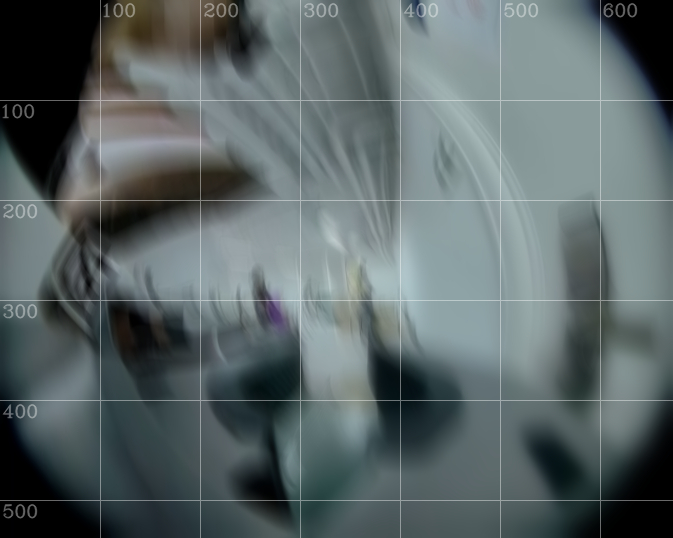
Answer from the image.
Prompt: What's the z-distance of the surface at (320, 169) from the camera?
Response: 5.3 ft

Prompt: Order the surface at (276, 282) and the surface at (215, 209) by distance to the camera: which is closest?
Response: the surface at (215, 209)

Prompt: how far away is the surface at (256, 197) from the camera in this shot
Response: 6.1 ft

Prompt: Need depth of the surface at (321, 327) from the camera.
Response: 11.1 ft

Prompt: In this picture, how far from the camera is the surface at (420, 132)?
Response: 1.9 ft

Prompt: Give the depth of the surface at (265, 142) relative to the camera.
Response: 3.9 ft

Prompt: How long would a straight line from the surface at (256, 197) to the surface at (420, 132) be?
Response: 6.4 ft

